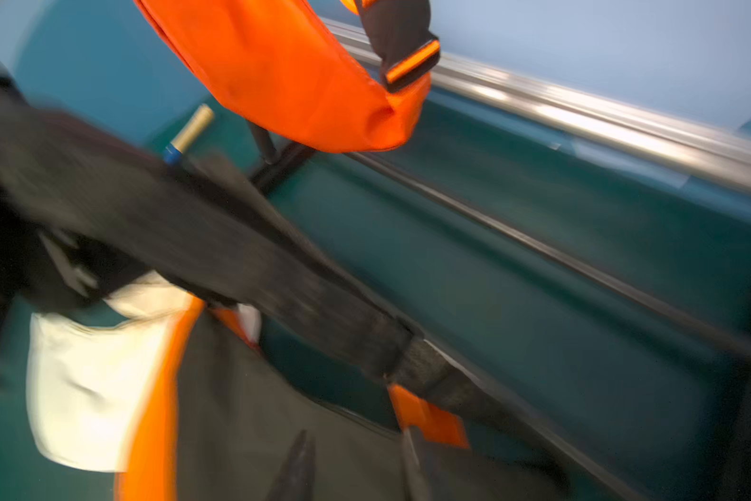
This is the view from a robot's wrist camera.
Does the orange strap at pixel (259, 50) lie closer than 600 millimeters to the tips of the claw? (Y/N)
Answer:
Y
